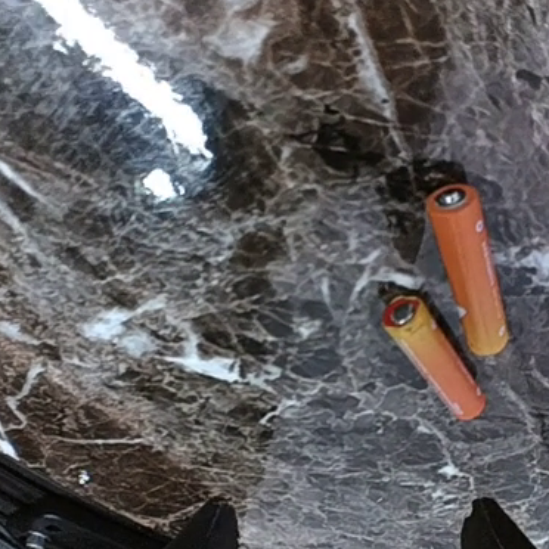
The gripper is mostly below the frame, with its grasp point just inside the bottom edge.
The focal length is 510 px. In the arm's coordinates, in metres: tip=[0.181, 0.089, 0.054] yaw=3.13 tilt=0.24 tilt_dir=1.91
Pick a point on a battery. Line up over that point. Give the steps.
Battery: at (409, 323)
Where the gripper would land: (337, 361)
Gap right in the picture ≈ 0.016 m
Gap up in the picture ≈ 0.021 m
Picture right, in the arm's axes = (cos(yaw), sin(yaw)) = (cos(3.13), sin(3.13)) = (-1.000, 0.012)
Picture up, in the arm's axes = (-sin(yaw), cos(yaw)) = (-0.012, -1.000)
Move = gap right × picture right + gap up × picture up = 0.016 × (-1.000, 0.012) + 0.021 × (-0.012, -1.000) = (-0.016, -0.021) m
Target = tip + move = (0.181, 0.089) + (-0.016, -0.021) = (0.165, 0.068) m
Length of the move = √((-0.016)² + (-0.021)²) = 0.026 m
Lined up to begin with (within 0.02 m)? 0.026 ≥ 0.02, so no
